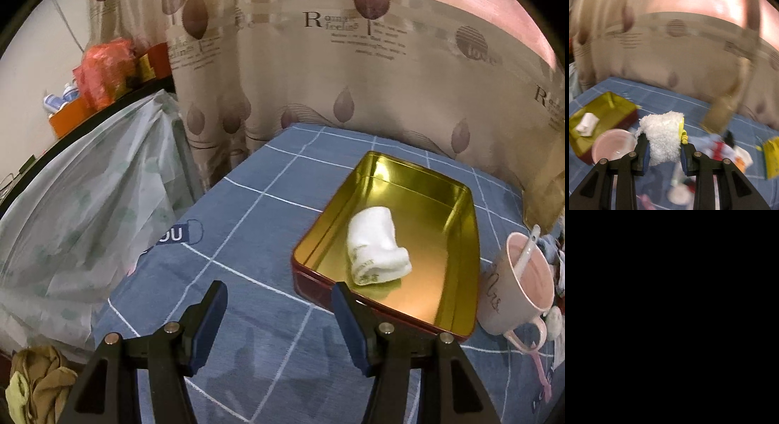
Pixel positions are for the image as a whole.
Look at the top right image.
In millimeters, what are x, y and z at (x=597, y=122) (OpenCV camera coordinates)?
(-262, 57, 264)

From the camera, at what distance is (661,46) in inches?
14.10

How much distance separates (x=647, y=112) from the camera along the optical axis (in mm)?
339

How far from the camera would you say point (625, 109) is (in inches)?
12.98

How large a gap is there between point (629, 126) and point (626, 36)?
407 mm

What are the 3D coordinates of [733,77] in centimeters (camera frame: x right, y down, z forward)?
(23.5, -10.9, 33.2)

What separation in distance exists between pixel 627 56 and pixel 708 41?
0.38m

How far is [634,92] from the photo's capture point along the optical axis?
0.43 m

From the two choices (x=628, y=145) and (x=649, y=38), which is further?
(x=649, y=38)

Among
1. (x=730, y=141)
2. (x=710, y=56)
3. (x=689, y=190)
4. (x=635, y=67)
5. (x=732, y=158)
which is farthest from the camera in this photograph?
(x=635, y=67)

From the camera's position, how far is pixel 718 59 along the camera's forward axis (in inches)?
12.67

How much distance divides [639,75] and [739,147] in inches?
20.49

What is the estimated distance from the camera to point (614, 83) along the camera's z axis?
18.48 inches

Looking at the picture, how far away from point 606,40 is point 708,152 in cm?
68.9

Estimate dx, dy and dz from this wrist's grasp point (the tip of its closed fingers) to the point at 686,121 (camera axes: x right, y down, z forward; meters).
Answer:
(0.053, 0.012, 0.204)

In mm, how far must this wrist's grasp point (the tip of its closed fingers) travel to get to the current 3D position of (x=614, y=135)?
128

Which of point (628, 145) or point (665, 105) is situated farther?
point (665, 105)

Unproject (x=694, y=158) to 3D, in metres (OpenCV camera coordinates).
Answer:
(0.017, 0.044, 0.073)

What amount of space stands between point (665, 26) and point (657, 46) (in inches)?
3.88

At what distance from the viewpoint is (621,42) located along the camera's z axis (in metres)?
0.38

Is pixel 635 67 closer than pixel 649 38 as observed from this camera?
No

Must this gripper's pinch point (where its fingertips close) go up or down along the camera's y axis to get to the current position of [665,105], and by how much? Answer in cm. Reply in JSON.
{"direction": "up", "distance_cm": 4.0}

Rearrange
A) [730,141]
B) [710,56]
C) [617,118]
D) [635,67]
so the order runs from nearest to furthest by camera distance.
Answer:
[730,141]
[617,118]
[710,56]
[635,67]

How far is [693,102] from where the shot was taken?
0.42 metres

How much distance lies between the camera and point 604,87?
0.43 metres

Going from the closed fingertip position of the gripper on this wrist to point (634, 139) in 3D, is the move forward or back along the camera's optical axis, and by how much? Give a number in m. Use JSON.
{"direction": "forward", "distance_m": 0.043}

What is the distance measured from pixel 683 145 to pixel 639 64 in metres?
0.45
